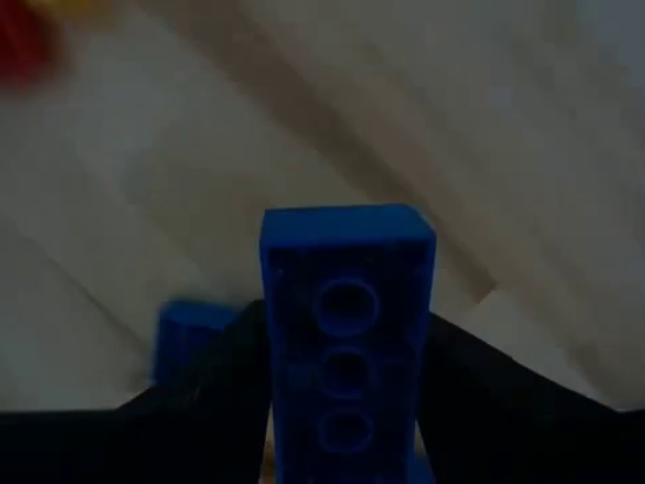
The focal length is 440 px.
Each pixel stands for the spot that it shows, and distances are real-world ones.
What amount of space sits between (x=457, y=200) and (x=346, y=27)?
0.286ft

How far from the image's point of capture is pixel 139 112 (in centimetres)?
18.3

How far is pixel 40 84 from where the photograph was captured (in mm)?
179

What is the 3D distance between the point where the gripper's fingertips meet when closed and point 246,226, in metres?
0.098

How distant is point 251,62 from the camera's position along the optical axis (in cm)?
18.0

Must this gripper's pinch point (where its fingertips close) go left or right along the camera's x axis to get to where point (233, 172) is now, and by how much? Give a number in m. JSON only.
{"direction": "left", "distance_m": 0.045}

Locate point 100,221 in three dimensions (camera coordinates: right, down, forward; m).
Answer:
(-0.101, -0.009, 0.192)

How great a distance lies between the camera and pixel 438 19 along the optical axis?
0.588 ft

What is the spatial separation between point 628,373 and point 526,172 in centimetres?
11.2

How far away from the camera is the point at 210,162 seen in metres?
0.188

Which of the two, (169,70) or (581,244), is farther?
(581,244)

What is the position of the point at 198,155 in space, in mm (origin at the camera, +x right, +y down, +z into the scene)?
(-54, -38, 187)

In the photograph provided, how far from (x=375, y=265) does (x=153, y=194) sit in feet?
0.468

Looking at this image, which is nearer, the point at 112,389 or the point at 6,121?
the point at 6,121

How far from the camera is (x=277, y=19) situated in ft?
0.581

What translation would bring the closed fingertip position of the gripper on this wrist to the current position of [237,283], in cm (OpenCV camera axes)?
(-4.5, 0.0, 9.1)

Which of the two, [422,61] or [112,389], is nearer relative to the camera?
[422,61]

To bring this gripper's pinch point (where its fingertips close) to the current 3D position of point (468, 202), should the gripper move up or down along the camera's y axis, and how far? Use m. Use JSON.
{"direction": "up", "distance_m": 0.037}

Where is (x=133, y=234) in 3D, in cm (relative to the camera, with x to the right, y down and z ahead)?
(-8.6, -0.3, 19.4)

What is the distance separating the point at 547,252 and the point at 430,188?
0.202 ft

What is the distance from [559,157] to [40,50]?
8.70 inches

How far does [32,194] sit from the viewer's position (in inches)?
7.41

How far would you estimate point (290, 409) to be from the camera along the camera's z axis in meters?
0.090

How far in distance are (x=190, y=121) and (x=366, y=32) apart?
0.082 meters

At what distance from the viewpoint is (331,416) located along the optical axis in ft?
0.297
